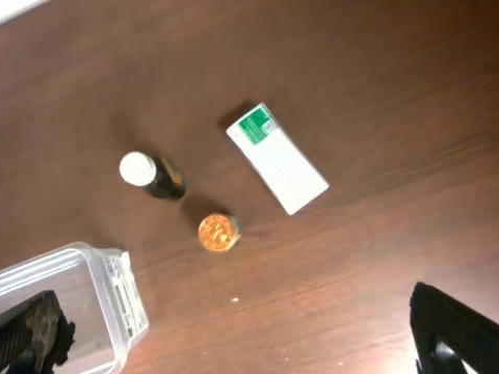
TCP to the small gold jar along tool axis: 24 cm
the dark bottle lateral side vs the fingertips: left
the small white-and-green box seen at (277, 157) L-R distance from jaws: 6 cm to the right
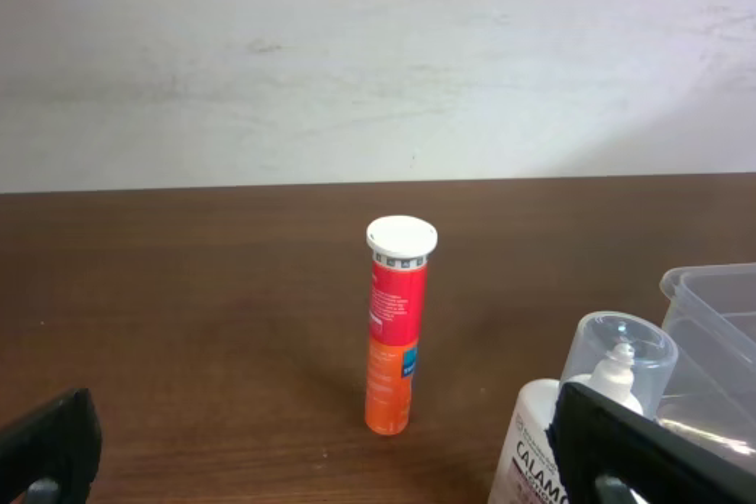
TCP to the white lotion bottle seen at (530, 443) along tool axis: 7 cm
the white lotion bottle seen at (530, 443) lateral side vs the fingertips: right
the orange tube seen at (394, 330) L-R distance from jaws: 3 cm to the right
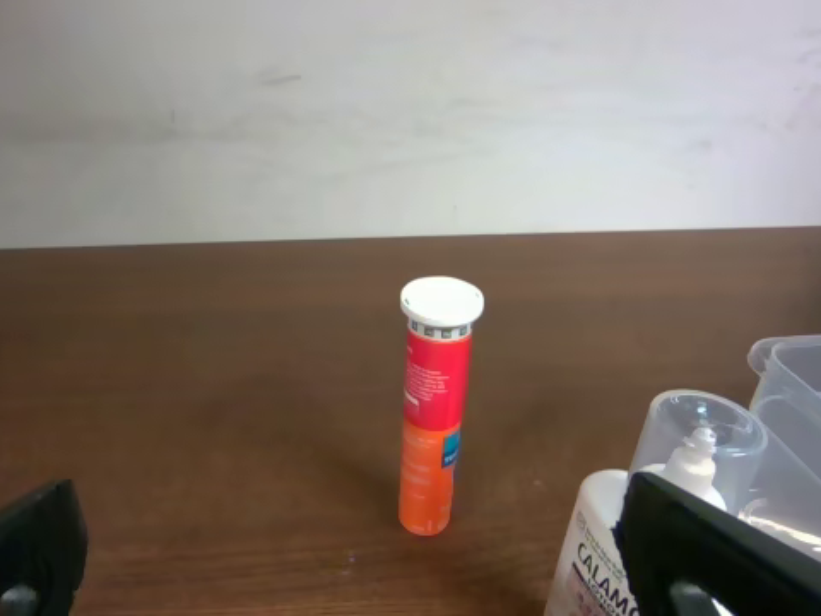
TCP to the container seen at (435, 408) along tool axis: 13 cm
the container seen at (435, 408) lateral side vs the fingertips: right
